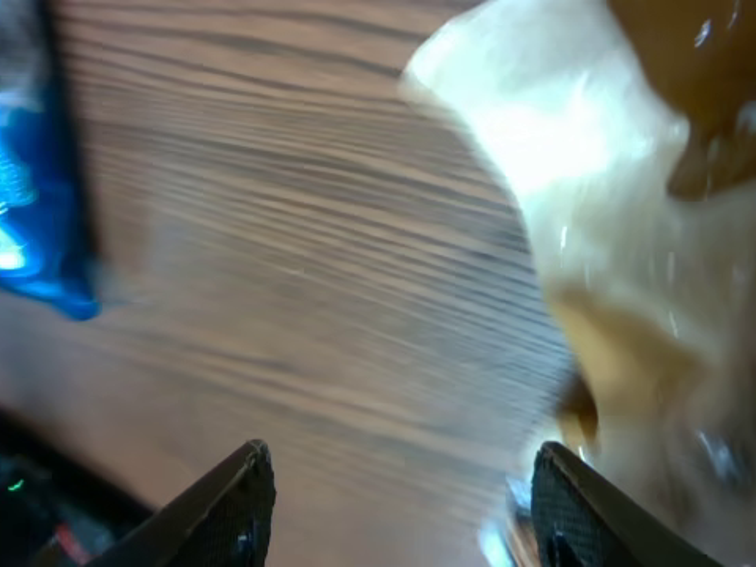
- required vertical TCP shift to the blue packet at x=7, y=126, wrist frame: up by 2 in
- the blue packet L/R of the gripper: left
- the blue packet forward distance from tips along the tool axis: 5 in
